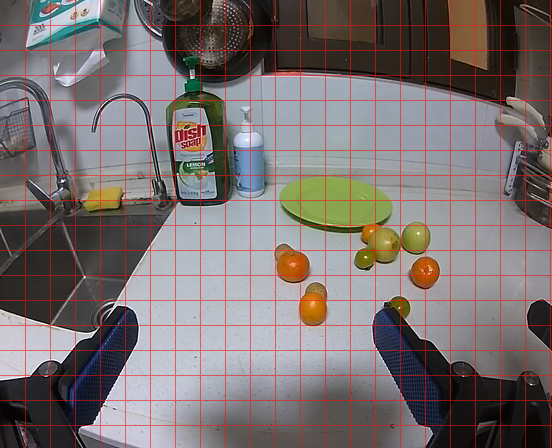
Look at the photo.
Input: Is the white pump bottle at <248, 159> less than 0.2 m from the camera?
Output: no
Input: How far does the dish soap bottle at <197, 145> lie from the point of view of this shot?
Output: approximately 0.498 m
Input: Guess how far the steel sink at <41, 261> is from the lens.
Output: approximately 0.500 m
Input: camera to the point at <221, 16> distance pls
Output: approximately 0.442 m
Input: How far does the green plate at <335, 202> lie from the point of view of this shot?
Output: approximately 0.564 m
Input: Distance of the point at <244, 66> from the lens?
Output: approximately 0.522 m
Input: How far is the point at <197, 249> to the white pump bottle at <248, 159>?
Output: approximately 0.213 m
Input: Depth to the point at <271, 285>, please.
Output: approximately 0.365 m
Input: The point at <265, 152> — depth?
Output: approximately 0.640 m
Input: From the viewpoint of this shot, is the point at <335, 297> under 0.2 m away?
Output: no
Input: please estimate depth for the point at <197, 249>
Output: approximately 0.434 m
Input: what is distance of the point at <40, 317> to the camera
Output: approximately 0.469 m
